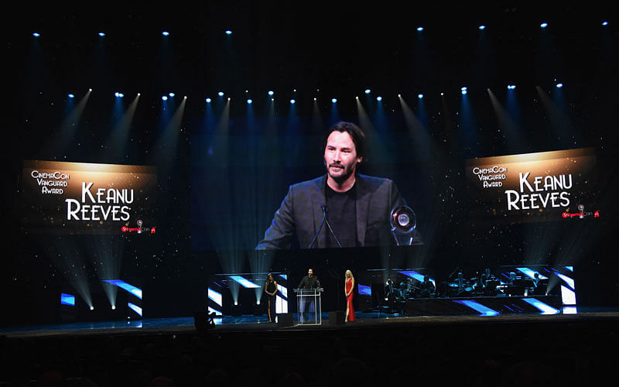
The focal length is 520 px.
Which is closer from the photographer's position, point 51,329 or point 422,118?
point 51,329

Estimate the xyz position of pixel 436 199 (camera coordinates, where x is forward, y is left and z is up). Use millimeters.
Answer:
(16500, -4037, -185)

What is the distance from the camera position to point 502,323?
891 centimetres

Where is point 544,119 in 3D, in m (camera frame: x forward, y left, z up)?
(16.41, -7.45, 2.34)

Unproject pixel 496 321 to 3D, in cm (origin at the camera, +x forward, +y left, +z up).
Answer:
(965, -349, -239)

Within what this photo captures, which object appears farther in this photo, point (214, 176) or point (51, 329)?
point (214, 176)

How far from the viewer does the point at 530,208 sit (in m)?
15.9

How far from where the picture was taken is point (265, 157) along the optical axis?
1659cm

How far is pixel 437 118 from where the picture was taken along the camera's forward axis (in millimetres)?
16906

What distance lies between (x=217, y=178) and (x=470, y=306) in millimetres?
8398

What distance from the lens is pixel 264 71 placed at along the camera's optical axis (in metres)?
14.8

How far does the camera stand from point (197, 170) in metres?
16.4

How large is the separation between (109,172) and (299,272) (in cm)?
670

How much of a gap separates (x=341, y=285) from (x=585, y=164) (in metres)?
8.21

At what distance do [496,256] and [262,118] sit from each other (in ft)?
28.6

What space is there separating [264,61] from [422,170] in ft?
20.0

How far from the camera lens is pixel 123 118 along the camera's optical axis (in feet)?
53.9

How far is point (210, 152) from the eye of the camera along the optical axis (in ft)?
54.4

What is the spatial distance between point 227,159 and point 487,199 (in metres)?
8.31

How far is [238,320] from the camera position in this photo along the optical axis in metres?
14.2
